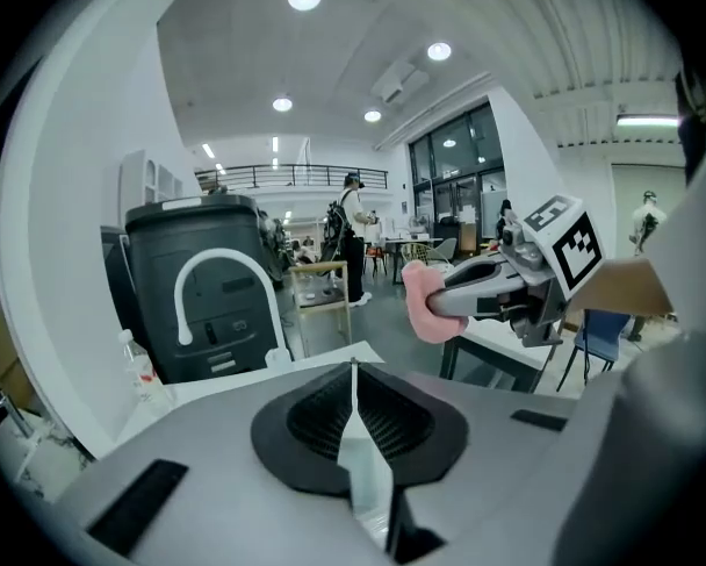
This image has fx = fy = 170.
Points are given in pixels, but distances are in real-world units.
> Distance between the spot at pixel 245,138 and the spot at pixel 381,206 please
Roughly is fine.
roughly 5.6 m
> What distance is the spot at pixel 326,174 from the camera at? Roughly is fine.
Looks like 5.8 m.
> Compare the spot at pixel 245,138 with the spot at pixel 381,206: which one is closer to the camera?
Looks like the spot at pixel 245,138.
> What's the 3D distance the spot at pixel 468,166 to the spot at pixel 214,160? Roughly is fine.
Roughly 7.9 m in a straight line.
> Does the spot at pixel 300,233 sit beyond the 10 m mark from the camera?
nope
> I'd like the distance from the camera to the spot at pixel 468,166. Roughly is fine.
That's 4.1 m.
